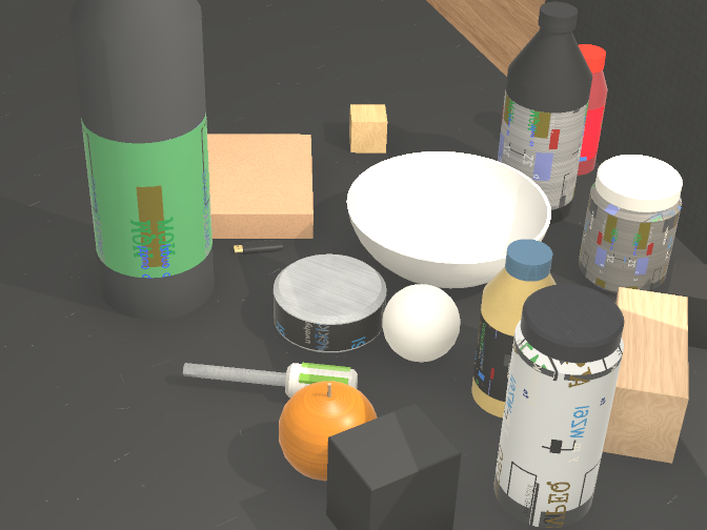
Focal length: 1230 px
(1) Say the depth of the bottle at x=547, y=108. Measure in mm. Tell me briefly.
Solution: Estimated at 985 mm.
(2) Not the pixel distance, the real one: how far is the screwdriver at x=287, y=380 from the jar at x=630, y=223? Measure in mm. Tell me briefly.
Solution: About 290 mm apart.
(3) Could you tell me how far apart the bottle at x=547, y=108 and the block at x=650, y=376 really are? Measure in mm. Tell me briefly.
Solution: My estimate is 273 mm.
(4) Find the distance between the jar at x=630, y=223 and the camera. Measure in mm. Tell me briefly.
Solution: Depth: 929 mm.
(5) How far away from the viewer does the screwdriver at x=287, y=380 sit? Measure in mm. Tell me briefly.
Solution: That's 850 mm.
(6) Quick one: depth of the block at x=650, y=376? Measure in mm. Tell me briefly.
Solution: Somewhere near 803 mm.
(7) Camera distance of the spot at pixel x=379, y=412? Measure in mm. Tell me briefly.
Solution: I'd estimate 856 mm.
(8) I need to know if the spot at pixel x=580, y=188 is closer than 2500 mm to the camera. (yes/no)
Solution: Yes.
